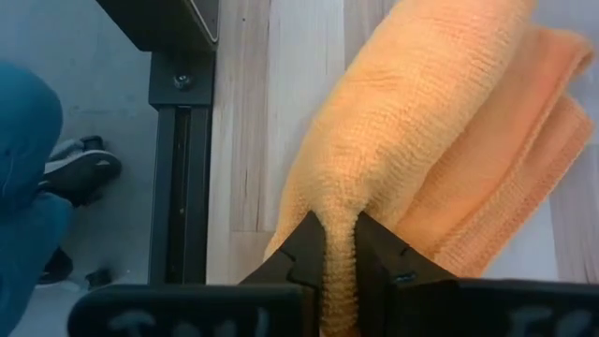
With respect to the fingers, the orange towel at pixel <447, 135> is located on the right.
